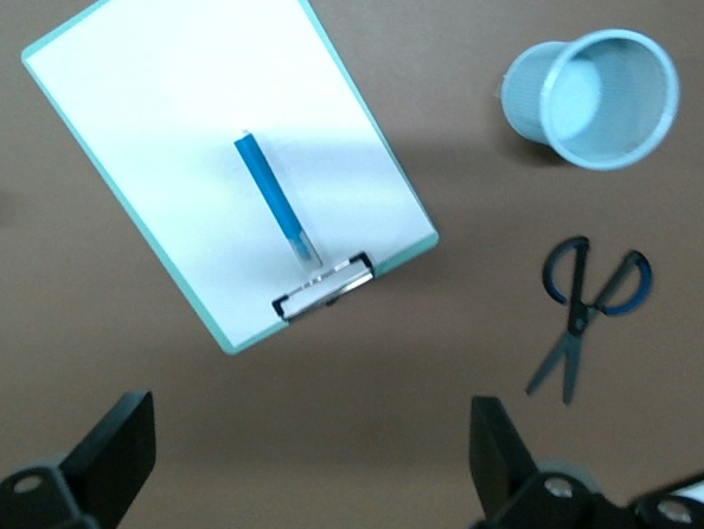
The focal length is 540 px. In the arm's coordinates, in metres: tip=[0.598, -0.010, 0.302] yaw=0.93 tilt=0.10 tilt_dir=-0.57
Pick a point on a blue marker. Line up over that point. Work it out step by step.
Blue marker: pixel (248, 149)
Going straight down, the gripper lands at: (333, 208)
Gap right in the picture ≈ -0.067 m
Gap up in the picture ≈ 0.053 m
Picture right, in the arm's axes = (cos(yaw), sin(yaw)) = (cos(0.93), sin(0.93)) = (0.598, 0.802)
Picture up, in the arm's axes = (-sin(yaw), cos(yaw)) = (-0.802, 0.598)
Move = gap right × picture right + gap up × picture up = -0.067 × (0.598, 0.802) + 0.053 × (-0.802, 0.598) = (-0.083, -0.022) m
New position = tip + move = (0.598, -0.010) + (-0.083, -0.022) = (0.515, -0.032) m
Length of the move = √((-0.083)² + (-0.022)²) = 0.086 m
Lined up before moving (within 0.02 m)? 0.086 ≥ 0.02, so no
